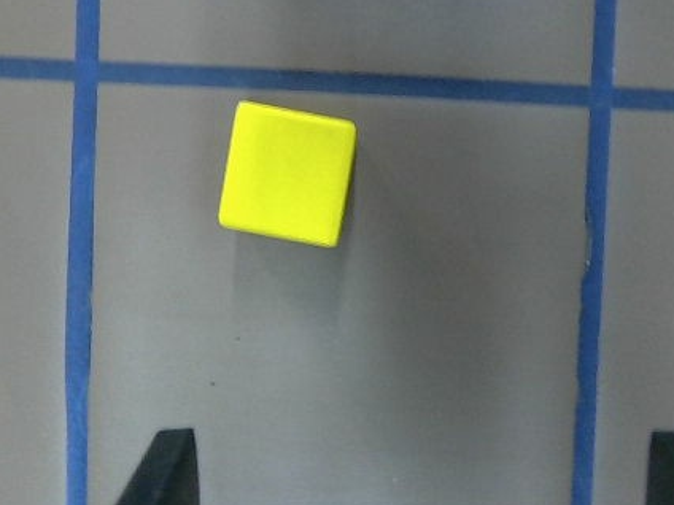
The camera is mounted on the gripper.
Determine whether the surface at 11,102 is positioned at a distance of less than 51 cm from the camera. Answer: yep
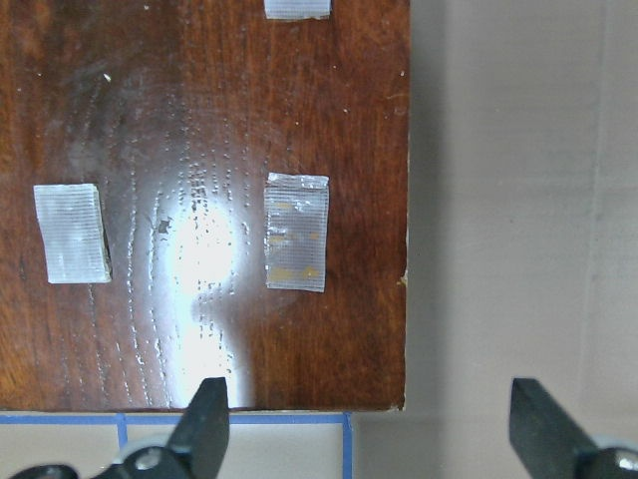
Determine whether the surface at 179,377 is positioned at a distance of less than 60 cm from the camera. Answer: yep
